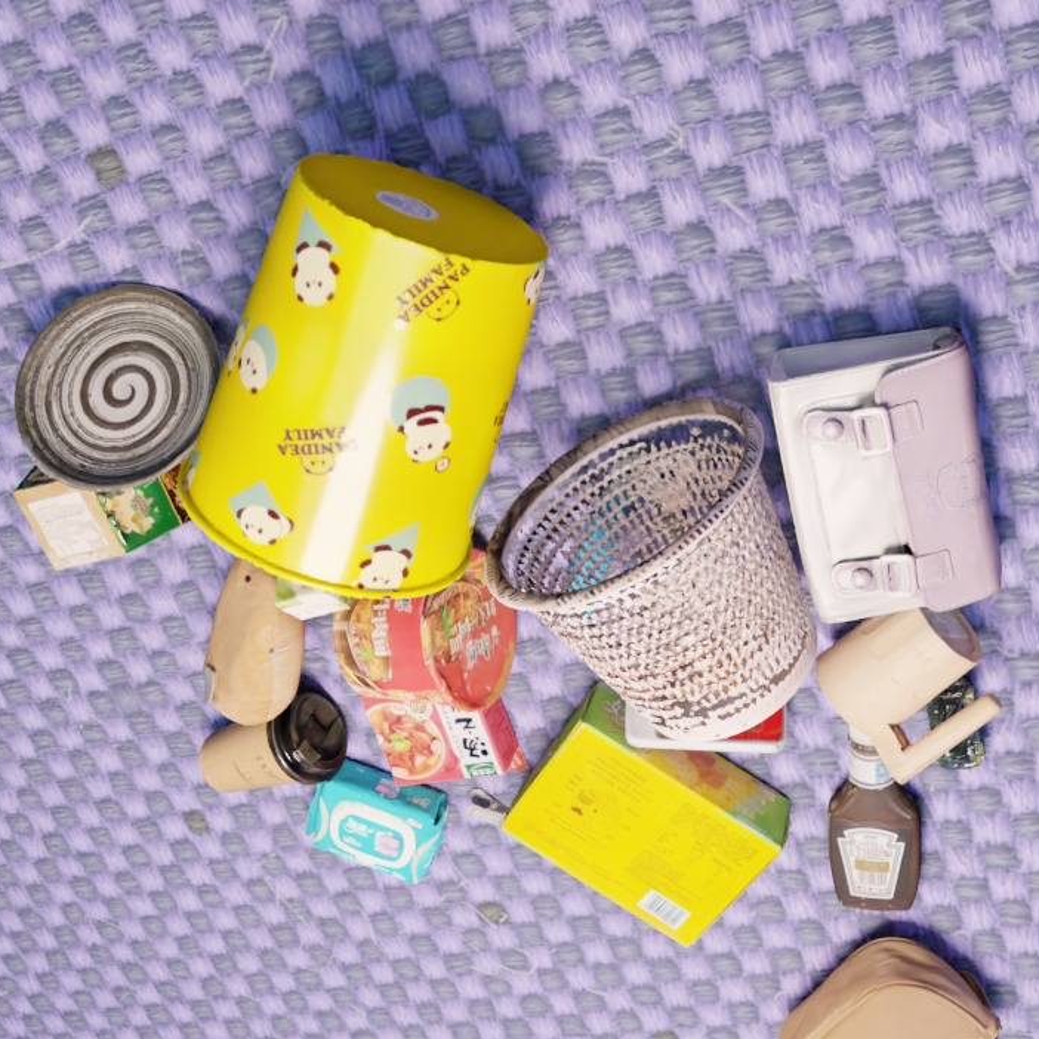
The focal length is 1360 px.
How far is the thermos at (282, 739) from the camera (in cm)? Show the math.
Edge pixels: (208, 785), (344, 717)
Physical size across the line of sight ~ 14.2 cm
Size in pixels = sqrt((344 - 208)**2 + (785 - 717)**2) = 152 px
Depth = focal length * physical size / size in pixels = 1360 * 14.2 / 152 = 127.1 cm
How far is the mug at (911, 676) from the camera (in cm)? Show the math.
Edge pixels: (850, 728), (975, 634)
Physical size across the line of sight ~ 12.2 cm
Size in pixels = sqrt((975 - 850)**2 + (728 - 634)**2) = 156 px
Depth = focal length * physical size / size in pixels = 1360 * 12.2 / 156 = 106.4 cm
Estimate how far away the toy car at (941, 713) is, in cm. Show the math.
Edge pixels: (957, 680), (972, 768)
Physical size across the line of sight ~ 7.3 cm
Size in pixels = sqrt((972 - 957)**2 + (768 - 680)**2) = 89 px
Depth = focal length * physical size / size in pixels = 1360 * 7.3 / 89 = 111.6 cm
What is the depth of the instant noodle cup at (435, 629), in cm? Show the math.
Edge pixels: (333, 629), (516, 629)
Physical size across the line of sight ~ 15.4 cm
Size in pixels = 516 - 333 = 183 px
Depth = focal length * physical size / size in pixels = 1360 * 15.4 / 183 = 114.4 cm
